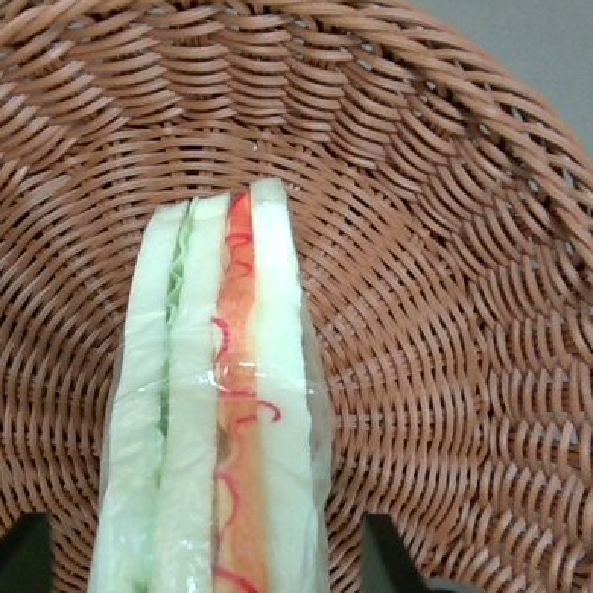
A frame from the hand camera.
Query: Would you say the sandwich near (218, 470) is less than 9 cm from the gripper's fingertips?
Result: Yes.
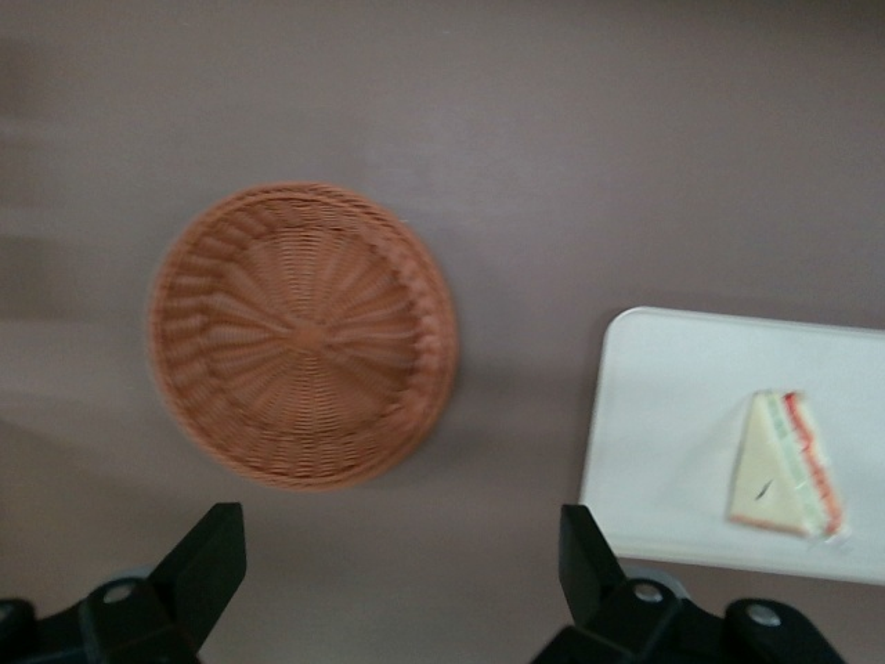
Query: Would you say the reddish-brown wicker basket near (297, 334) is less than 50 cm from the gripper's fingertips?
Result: Yes.
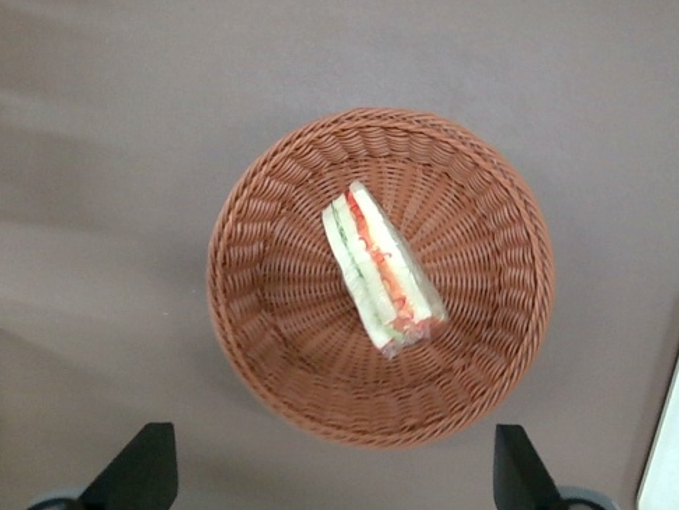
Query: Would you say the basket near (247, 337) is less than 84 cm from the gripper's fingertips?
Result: Yes.
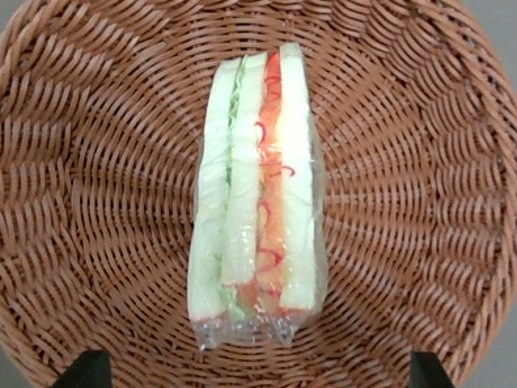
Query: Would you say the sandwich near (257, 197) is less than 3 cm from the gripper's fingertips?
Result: No.
